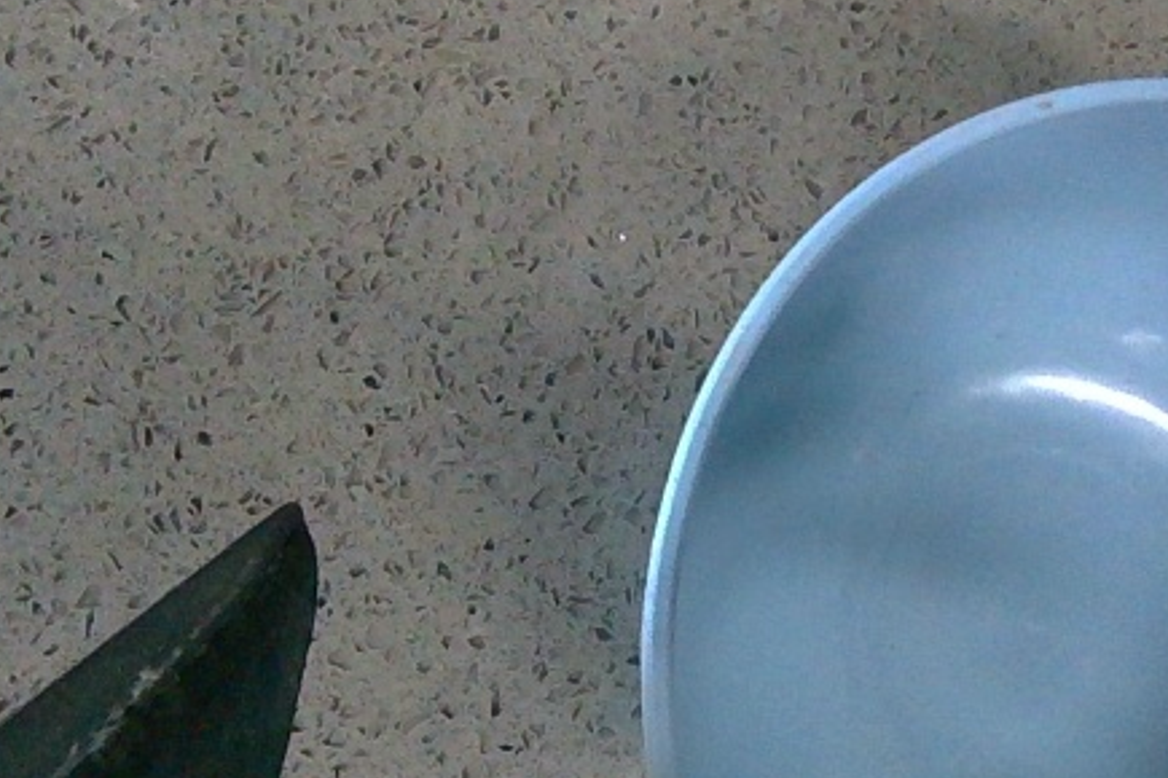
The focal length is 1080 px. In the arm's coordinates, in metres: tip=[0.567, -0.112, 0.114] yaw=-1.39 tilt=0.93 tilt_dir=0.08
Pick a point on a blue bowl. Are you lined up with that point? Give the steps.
Blue bowl: at (949, 714)
Where the gripper would land, going straight down: (648, 619)
Error right in the image: about 0.042 m
Error up in the image: about -0.013 m
Image right, in the arm's axes = (cos(yaw), sin(yaw)) = (cos(-1.39), sin(-1.39)) = (0.180, -0.984)
Image up, in the arm's axes = (-sin(yaw), cos(yaw)) = (0.984, 0.180)
Move = error right * image right + error up * image up = 0.042 * (0.180, -0.984) + (-0.013) * (0.984, 0.180) = (-0.005, -0.044) m
Goal = tip + move = (0.567, -0.112) + (-0.005, -0.044) = (0.562, -0.156) m
Distance to move = sqrt((-0.005)^2 + (-0.044)^2) = 0.044 m
Lined up (within 0.02 m)? 0.044 >= 0.02, so no
